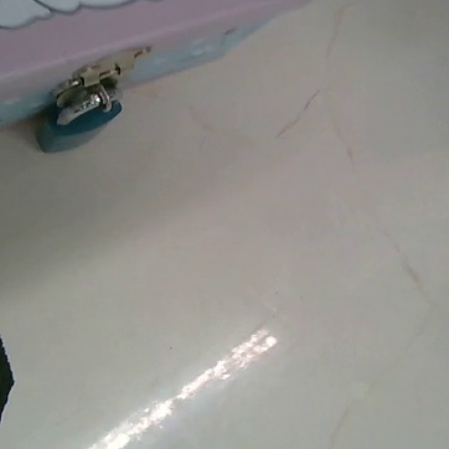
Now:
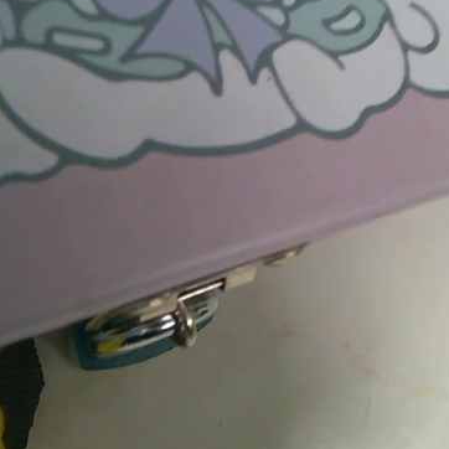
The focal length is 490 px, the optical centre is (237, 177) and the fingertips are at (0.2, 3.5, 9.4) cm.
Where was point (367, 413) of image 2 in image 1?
[201, 146]
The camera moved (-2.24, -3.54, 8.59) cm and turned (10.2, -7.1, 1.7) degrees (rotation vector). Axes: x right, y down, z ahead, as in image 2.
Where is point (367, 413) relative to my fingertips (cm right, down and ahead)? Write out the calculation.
Same point in image 1: (201, 146)
Lens distortion: small
With the camera's turn undone = (201, 146) rotated by (-10.2, 7.1, -1.7) degrees = (262, 234)
Parallax in y = 234 - 413 = -179 px
Pixels from centre = 234 - 177 = 57 px
Depth = (focal length · move down - pixels from centre · move ahead) / parallax = (490 · (-3.54) - 57 · 8.59) / (-179) = (-1734.6 - 489.63) / (-179) = -2224.23 / (-179) = 12.4 cm
Right of the camera = (x - centre x) · depth / focal length = (367 - 237) · 12.4 / 490 = 3.3 cm
Down from the camera = (y - centre y) · depth / focal length = (413 - 177) · 12.4 / 490 = 6.0 cm
Offset = (right, down, depth) - fingertips = (3.3, 6.0, 12.4) - (0.2, 3.5, 9.4) = (3.1, 2.5, 3.0) cm
Between the fingers? no
